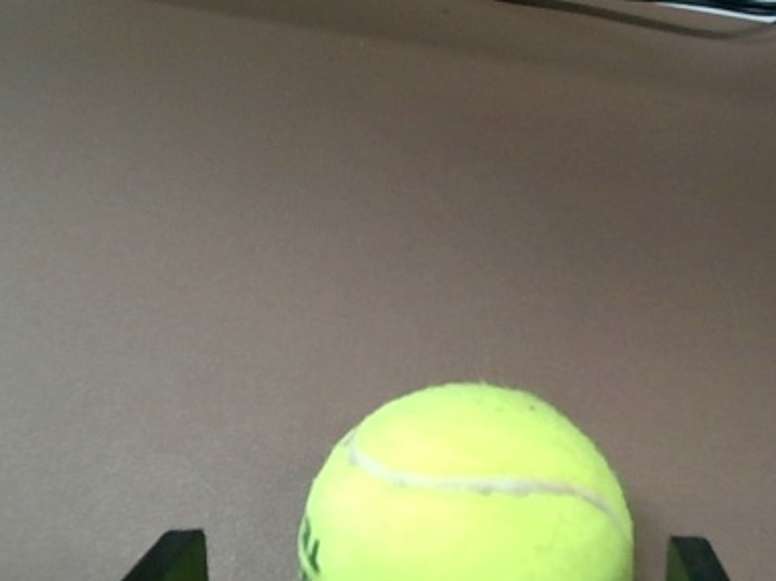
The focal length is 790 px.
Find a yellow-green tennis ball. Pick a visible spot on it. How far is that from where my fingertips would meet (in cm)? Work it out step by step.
Where the fingertips would meet: pixel (443, 555), depth ≈ 16.4 cm
Yellow-green tennis ball: pixel (471, 531), depth ≈ 13.2 cm
Ahead = object depth - fingertip depth = 13.2 - 16.4 = -3.2 cm
Right of the fingertips ≈ 0.7 cm
Down from the fingertips ≈ -1.6 cm
Total distance = √(ahead² + right² + down²) = √((-3.2)² + 0.7² + (-1.6)²) = 3.6 cm
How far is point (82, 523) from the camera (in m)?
0.198
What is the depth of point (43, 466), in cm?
20.5
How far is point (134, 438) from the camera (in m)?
0.208
